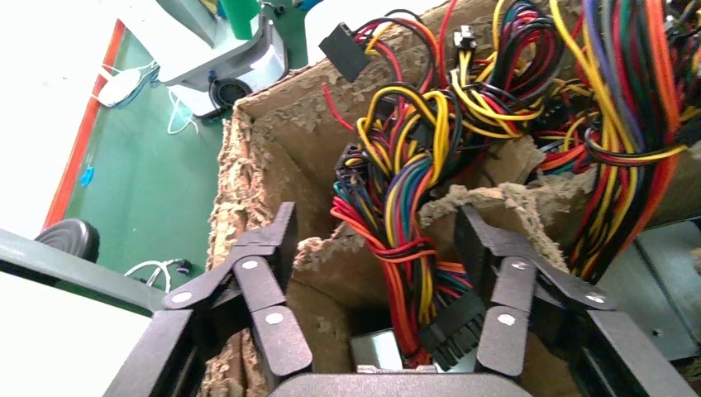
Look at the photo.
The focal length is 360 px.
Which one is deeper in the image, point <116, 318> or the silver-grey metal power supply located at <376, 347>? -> Point <116, 318>.
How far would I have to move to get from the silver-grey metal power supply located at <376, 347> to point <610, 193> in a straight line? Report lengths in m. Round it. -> 0.15 m.
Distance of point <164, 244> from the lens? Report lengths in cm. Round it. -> 185 cm.
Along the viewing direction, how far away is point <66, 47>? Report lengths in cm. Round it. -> 306 cm.
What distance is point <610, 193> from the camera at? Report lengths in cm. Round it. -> 15 cm.
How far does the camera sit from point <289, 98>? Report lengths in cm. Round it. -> 22 cm.
